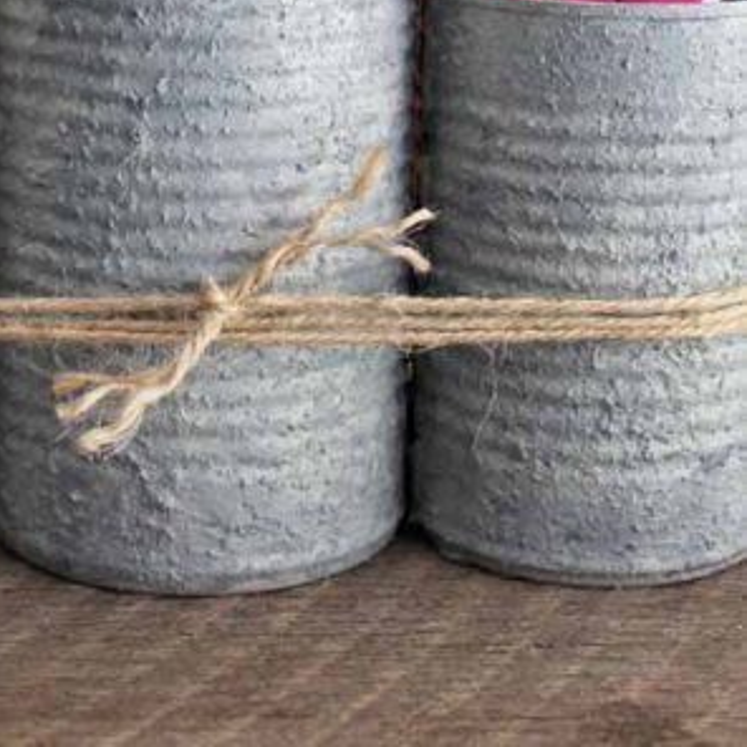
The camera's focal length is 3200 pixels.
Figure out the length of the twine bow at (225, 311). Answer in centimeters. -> 7.1 cm.
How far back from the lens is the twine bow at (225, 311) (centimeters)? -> 54.0 cm.
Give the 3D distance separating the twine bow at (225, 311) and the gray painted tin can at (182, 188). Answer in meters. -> 0.022 m.
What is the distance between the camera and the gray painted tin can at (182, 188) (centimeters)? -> 54.5 cm.
